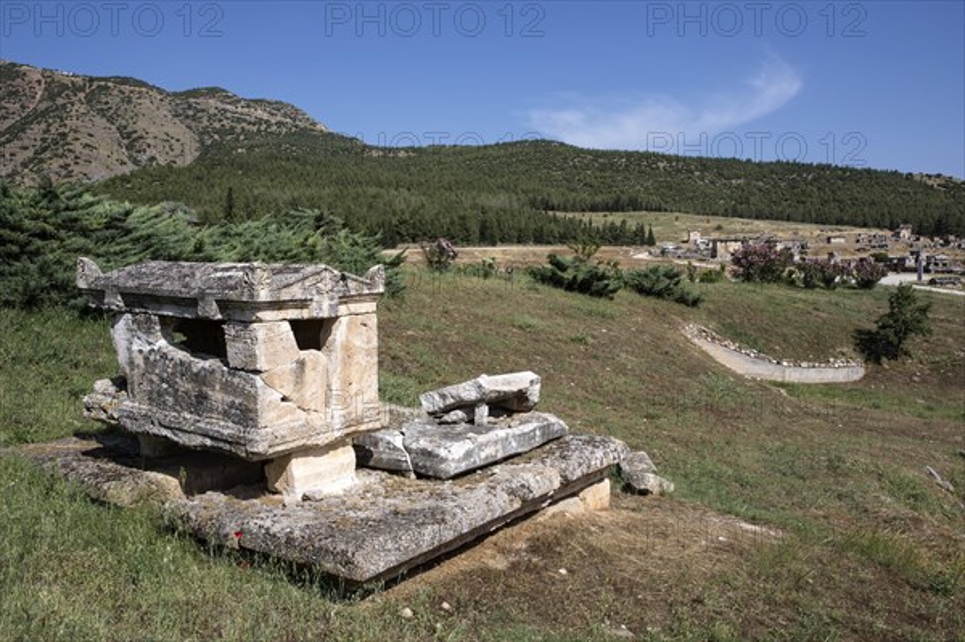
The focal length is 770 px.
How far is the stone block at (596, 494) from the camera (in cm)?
652.3
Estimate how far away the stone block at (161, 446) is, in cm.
555.5
